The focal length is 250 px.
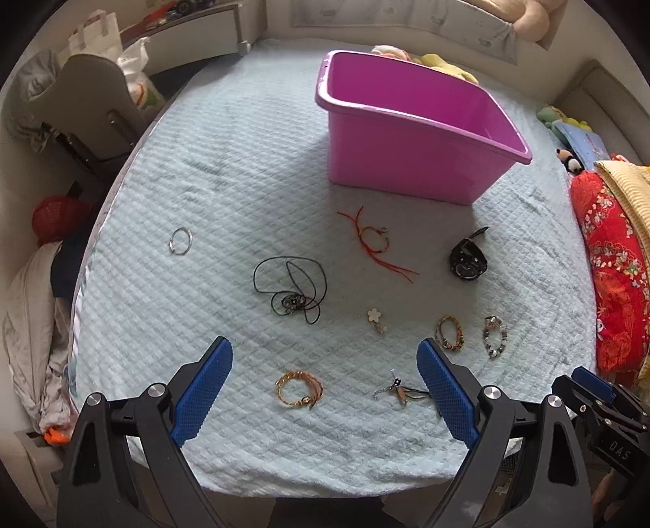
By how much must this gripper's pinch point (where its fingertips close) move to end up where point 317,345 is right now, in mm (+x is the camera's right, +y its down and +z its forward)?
(-10, 65, 198)

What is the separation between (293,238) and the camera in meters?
0.390

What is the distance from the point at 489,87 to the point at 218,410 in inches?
58.78

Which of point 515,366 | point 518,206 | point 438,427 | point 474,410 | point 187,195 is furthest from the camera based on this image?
point 518,206

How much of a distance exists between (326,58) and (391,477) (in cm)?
68.2

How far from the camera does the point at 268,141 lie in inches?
18.50

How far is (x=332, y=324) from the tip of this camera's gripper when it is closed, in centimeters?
21.6

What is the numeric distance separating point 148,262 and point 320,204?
325 millimetres

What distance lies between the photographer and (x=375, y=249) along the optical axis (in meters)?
0.391

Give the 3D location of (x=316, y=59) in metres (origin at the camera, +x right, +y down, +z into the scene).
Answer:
(-0.033, -0.778, 0.664)

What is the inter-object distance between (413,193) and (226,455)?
531 mm

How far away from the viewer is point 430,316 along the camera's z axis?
356mm

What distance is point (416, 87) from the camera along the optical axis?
0.391m

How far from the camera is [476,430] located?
0.058 m

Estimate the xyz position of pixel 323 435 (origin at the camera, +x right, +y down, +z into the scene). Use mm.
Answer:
(-3, 221, 285)

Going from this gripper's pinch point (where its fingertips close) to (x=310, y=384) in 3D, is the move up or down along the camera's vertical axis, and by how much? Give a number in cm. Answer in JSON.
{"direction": "down", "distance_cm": 11.7}

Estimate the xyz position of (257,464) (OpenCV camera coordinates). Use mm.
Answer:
(-93, 264, 257)

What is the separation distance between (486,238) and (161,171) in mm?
696

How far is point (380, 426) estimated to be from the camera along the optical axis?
0.293m

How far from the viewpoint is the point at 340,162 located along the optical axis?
37.4 centimetres

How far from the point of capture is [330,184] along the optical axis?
43.5 cm

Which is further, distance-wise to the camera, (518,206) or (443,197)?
(518,206)

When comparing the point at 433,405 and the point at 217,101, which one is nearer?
the point at 433,405

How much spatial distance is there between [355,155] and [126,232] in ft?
1.482

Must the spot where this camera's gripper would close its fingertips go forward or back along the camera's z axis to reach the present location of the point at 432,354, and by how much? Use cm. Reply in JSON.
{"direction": "back", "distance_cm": 3.2}

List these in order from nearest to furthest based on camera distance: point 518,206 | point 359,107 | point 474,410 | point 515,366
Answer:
point 474,410, point 359,107, point 515,366, point 518,206

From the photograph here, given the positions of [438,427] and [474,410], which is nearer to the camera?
[474,410]
